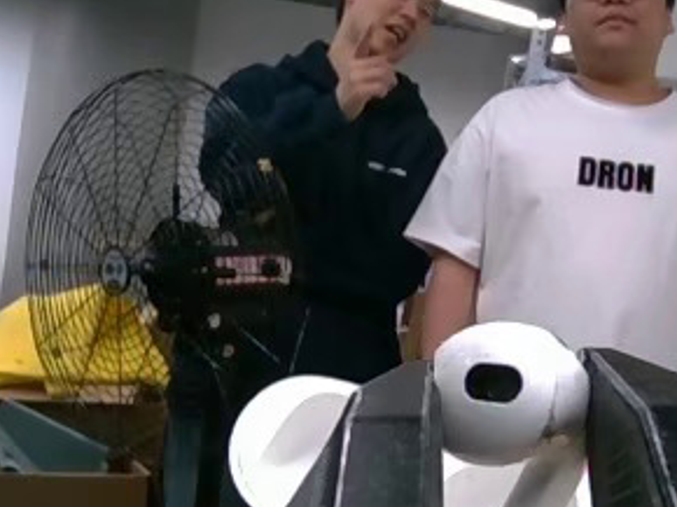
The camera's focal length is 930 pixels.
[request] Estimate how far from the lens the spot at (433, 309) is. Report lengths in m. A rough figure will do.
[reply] Approximately 1.5 m.
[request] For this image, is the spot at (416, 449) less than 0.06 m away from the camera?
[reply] Nope.
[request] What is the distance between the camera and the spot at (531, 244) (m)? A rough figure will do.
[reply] Approximately 1.4 m.
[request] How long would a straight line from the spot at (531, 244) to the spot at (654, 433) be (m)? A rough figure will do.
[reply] Approximately 1.4 m.
